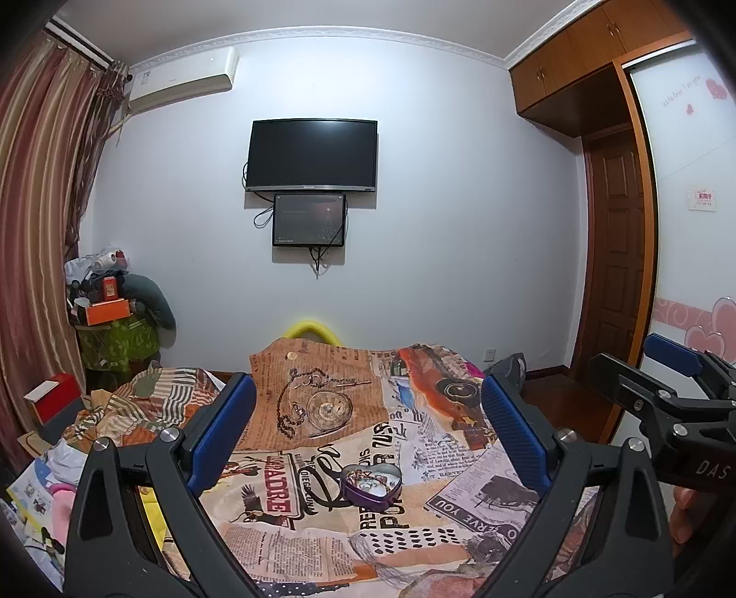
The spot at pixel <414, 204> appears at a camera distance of 160.1 centimetres.
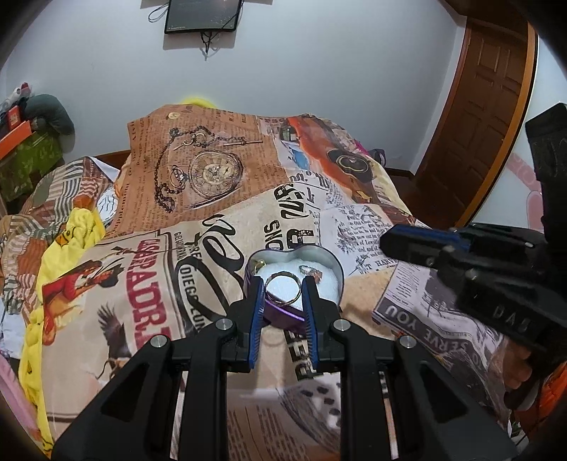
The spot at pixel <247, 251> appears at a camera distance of 28.0 centimetres.
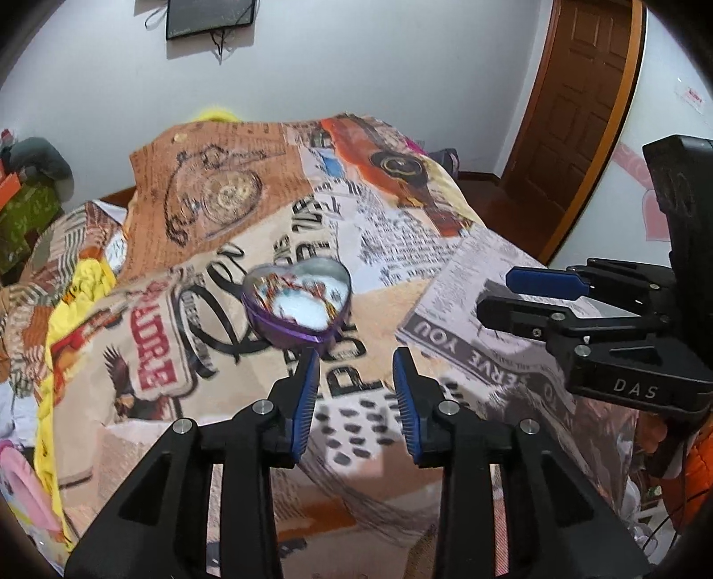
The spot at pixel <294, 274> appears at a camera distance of 25.6 centimetres.
